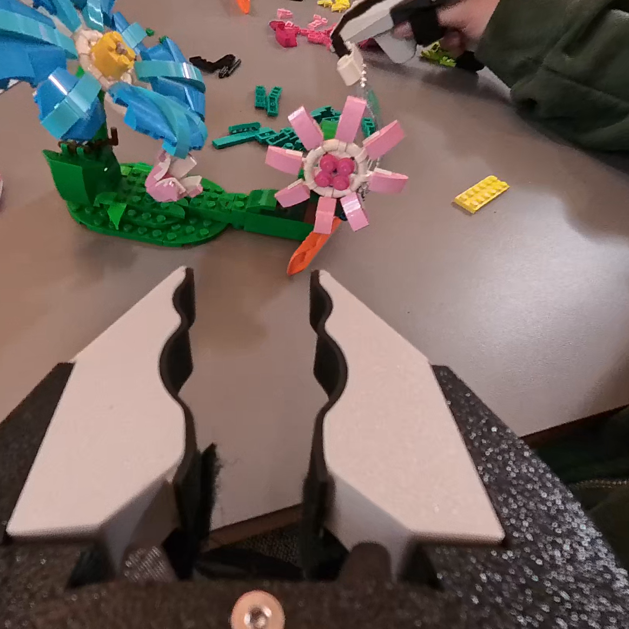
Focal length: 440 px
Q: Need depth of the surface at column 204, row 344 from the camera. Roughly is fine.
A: I'd estimate 19 cm.
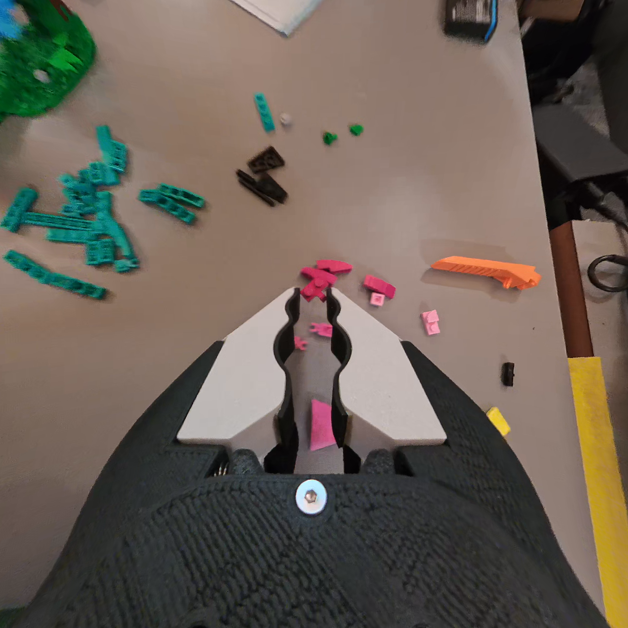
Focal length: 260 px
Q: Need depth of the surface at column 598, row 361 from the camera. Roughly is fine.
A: I'd estimate 19 cm.
